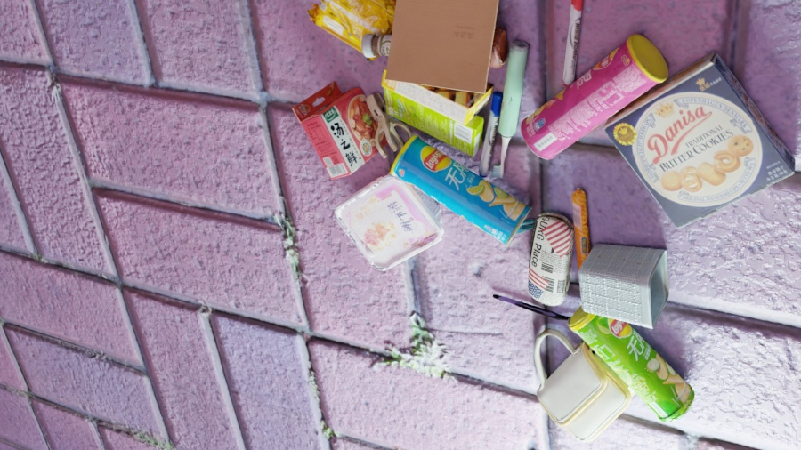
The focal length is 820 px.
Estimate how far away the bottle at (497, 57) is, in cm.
114.6
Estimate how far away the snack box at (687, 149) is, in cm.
107.2
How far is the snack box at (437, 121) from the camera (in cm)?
121.5
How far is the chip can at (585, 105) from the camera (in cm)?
109.3
